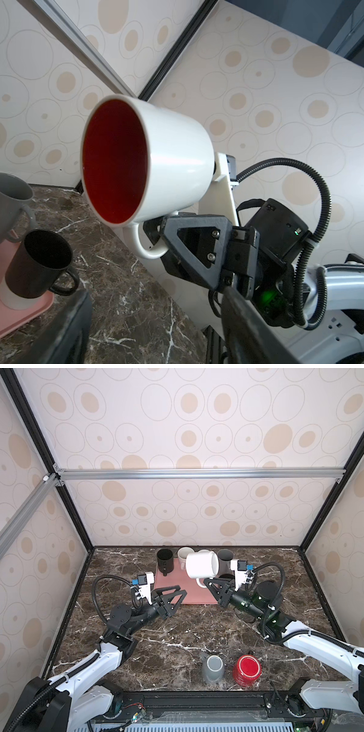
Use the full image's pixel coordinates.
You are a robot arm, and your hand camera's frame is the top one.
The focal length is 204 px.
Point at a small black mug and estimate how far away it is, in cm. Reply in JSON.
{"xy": [39, 265], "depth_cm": 31.1}
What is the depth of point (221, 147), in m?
0.760
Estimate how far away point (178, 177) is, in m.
0.141
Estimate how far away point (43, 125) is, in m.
0.614
